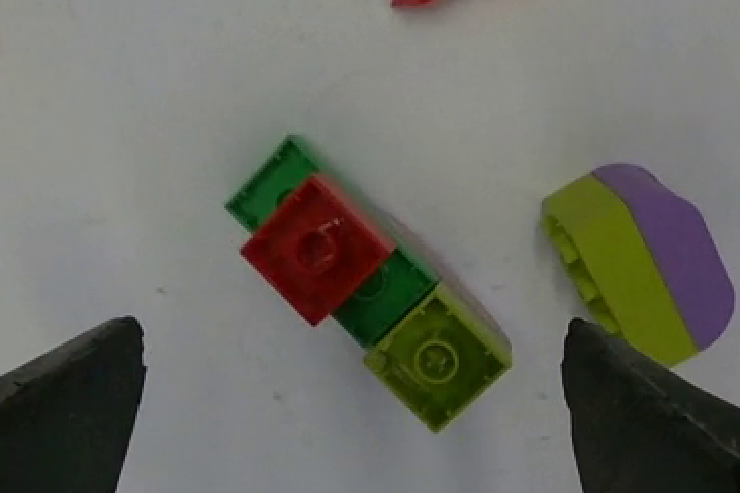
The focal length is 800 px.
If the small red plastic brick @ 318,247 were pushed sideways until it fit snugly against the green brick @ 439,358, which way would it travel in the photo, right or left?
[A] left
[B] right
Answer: [B] right
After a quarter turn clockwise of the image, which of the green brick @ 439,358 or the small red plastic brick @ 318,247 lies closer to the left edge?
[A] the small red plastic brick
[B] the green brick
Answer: [B] the green brick
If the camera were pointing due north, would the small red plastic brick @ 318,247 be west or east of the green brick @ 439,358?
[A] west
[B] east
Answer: [A] west
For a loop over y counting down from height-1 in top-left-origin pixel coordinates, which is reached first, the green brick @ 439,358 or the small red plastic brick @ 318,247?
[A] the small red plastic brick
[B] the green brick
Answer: [B] the green brick
